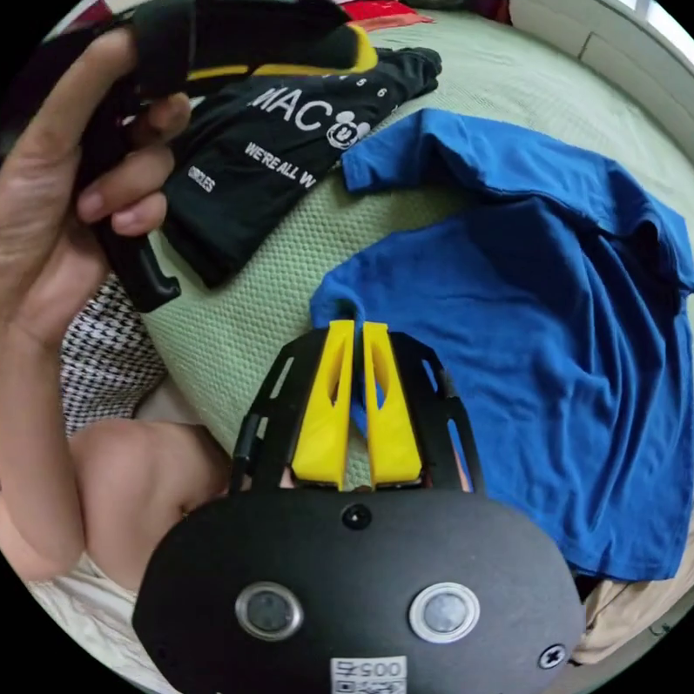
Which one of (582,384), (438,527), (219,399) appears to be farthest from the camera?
(219,399)

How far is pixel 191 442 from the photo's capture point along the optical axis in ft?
1.005

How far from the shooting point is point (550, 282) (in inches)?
6.01

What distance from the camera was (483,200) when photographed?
0.167 metres

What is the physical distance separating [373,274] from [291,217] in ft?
0.371

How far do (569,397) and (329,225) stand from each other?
0.265 m

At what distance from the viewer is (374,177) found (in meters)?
0.193

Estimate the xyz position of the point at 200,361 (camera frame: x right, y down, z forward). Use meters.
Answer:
(-0.162, 0.018, 0.244)

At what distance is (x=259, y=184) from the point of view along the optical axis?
0.210m

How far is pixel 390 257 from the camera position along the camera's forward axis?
187 millimetres

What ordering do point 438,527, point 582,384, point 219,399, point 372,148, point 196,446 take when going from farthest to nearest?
point 196,446
point 219,399
point 372,148
point 582,384
point 438,527

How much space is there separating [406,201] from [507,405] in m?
0.198

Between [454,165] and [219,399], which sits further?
[219,399]

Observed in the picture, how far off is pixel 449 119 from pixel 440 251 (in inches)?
5.46

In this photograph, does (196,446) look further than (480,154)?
Yes

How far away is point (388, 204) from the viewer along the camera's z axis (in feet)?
0.656

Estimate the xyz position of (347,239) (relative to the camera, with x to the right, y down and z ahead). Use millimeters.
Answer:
(0, -97, 206)

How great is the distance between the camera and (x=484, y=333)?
17.2 centimetres

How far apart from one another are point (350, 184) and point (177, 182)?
0.782 feet

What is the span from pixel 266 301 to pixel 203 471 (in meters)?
0.265

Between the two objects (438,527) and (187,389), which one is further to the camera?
(187,389)

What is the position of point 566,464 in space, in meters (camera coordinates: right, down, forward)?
(0.183, 0.104, 0.140)

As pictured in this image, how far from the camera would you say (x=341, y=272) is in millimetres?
194
